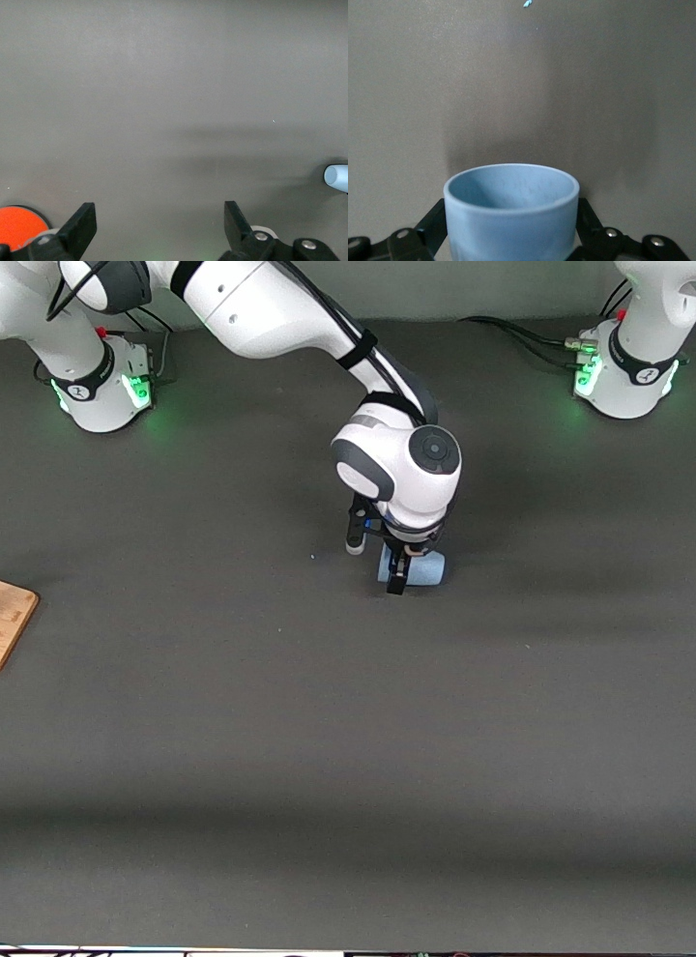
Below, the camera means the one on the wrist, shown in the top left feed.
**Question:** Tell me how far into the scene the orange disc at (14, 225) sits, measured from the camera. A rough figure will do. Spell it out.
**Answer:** fifty-nine centimetres

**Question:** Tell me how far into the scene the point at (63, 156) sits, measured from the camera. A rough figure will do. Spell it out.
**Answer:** fifty-seven centimetres

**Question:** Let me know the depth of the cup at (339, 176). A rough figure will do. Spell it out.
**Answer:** fifty-two centimetres

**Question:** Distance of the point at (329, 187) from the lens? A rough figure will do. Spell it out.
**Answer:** fifty-nine centimetres

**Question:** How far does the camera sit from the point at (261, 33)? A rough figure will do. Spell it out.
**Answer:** fifty centimetres

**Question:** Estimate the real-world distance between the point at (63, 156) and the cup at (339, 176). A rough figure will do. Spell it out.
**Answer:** sixty-nine centimetres

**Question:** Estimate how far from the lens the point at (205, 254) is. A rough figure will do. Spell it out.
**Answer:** sixty-four centimetres

